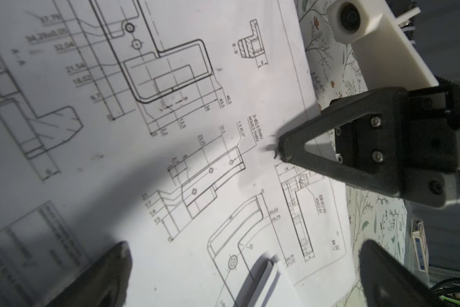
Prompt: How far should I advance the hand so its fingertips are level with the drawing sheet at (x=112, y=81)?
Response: about 1.4 inches

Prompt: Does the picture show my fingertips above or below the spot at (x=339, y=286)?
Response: above

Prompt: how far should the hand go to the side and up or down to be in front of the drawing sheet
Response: left by 2.2 inches; up by 2.2 inches

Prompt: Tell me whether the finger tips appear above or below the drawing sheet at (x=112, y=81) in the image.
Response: below

